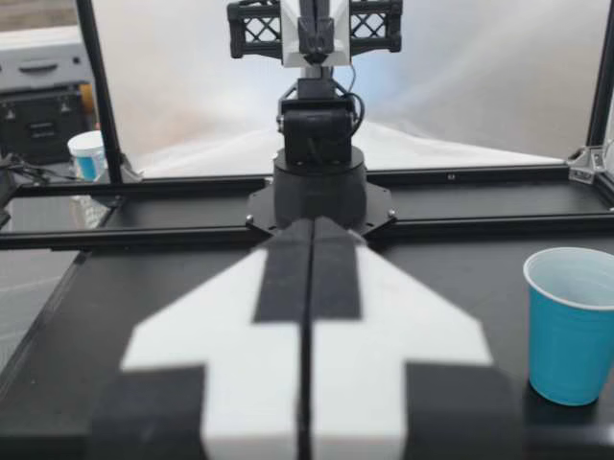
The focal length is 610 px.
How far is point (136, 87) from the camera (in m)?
0.933
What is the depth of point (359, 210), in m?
0.826
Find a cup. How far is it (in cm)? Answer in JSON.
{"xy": [571, 327], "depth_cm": 50.1}
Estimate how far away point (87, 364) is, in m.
0.606
